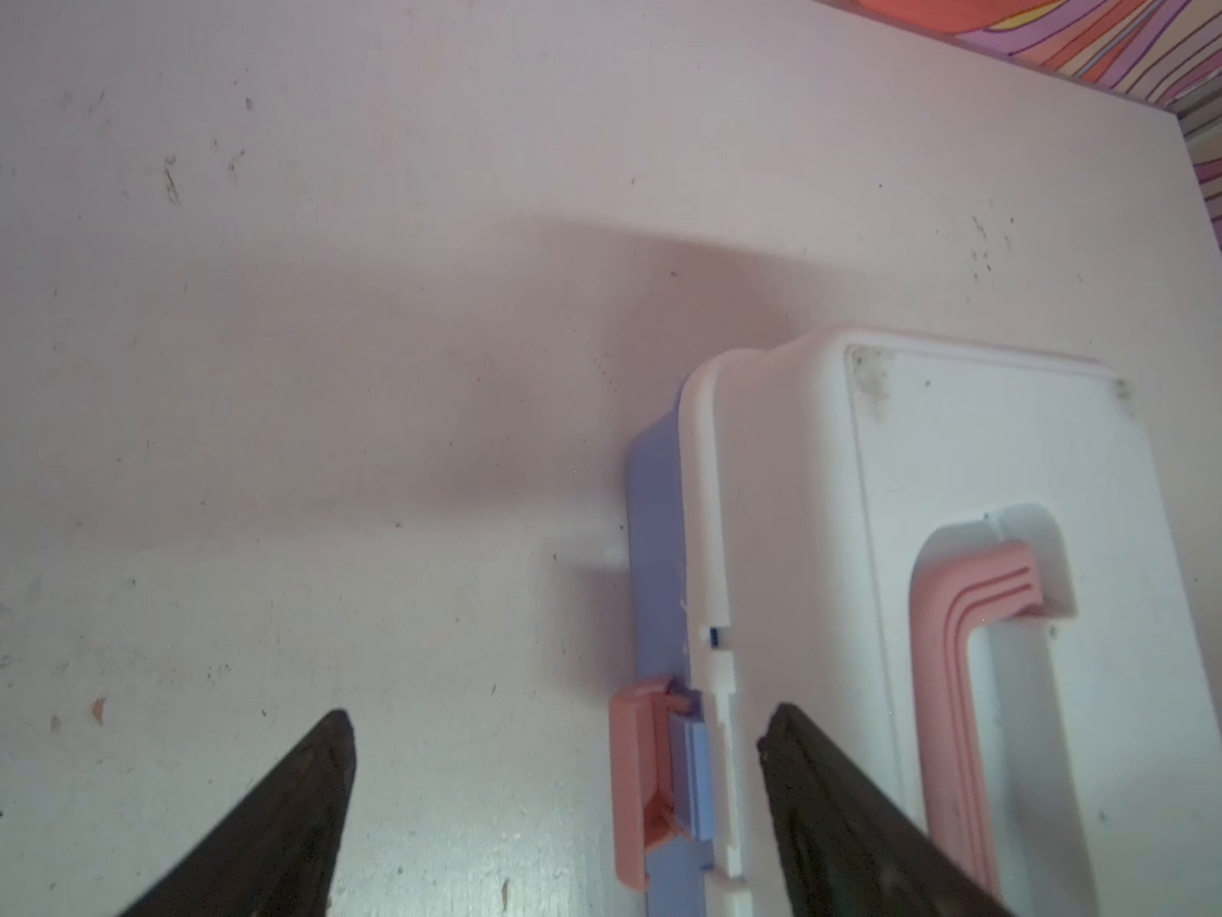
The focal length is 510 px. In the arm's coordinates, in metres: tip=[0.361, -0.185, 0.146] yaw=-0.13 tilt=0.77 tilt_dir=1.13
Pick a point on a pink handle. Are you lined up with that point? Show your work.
Pink handle: pixel (976, 590)
Where the gripper would land if lowered vertically: (463, 663)
Error right in the image ~ 0.122 m
Error up in the image ~ 0.026 m
Image right, in the arm's axes = (cos(yaw), sin(yaw)) = (cos(-0.13), sin(-0.13)) = (0.992, -0.130)
Image up, in the arm's axes = (-sin(yaw), cos(yaw)) = (0.130, 0.992)
Move = error right * image right + error up * image up = 0.122 * (0.992, -0.130) + 0.026 * (0.130, 0.992) = (0.124, 0.010) m
Goal = tip + move = (0.361, -0.185) + (0.124, 0.010) = (0.485, -0.175) m
Distance to move = sqrt(0.124**2 + 0.010**2) = 0.124 m
Lined up (within 0.02 m)? 0.124 >= 0.02, so no
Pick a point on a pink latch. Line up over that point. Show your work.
Pink latch: pixel (640, 708)
Where the gripper would land if lowered vertically: (463, 663)
Error right in the image ~ 0.050 m
Error up in the image ~ -0.009 m
Image right, in the arm's axes = (cos(yaw), sin(yaw)) = (cos(-0.13), sin(-0.13)) = (0.992, -0.130)
Image up, in the arm's axes = (-sin(yaw), cos(yaw)) = (0.130, 0.992)
Move = error right * image right + error up * image up = 0.050 * (0.992, -0.130) + (-0.009) * (0.130, 0.992) = (0.048, -0.015) m
Goal = tip + move = (0.361, -0.185) + (0.048, -0.015) = (0.409, -0.200) m
Distance to move = sqrt(0.048**2 + (-0.015)**2) = 0.050 m
Lined up already (within 0.02 m)? 0.050 >= 0.02, so no
